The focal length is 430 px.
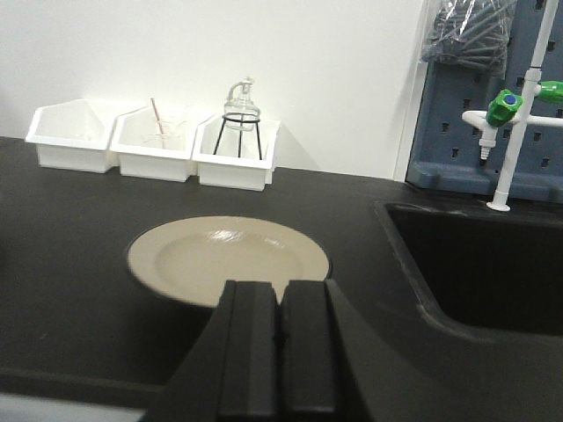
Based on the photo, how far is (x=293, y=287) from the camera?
0.111 meters

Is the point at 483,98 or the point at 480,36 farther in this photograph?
the point at 483,98

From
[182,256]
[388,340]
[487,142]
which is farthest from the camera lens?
[487,142]

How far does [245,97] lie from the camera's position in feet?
2.987

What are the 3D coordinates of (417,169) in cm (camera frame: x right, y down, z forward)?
(31.0, -6.3, 99.4)

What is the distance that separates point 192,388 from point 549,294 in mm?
917

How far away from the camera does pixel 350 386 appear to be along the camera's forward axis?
0.246 feet

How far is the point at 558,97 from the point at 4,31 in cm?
119.4

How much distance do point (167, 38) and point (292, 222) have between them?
1.854ft

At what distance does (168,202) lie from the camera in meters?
0.761

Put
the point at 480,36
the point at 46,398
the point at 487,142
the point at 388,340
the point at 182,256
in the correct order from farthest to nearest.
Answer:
the point at 480,36 > the point at 487,142 > the point at 182,256 > the point at 388,340 > the point at 46,398

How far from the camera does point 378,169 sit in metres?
1.073

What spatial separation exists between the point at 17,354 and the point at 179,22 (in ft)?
2.665

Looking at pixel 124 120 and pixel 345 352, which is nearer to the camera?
pixel 345 352

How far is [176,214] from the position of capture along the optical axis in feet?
2.337

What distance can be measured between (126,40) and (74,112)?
0.668 feet

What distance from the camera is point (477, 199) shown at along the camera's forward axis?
37.72 inches

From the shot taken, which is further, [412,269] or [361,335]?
[412,269]

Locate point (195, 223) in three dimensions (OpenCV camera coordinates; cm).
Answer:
(-11.0, 3.5, 56.3)

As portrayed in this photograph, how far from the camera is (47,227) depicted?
61.9 cm

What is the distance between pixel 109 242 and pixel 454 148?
784mm

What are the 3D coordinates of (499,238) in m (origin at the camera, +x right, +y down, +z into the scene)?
(0.429, 0.083, 0.864)

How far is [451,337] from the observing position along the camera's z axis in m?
0.466
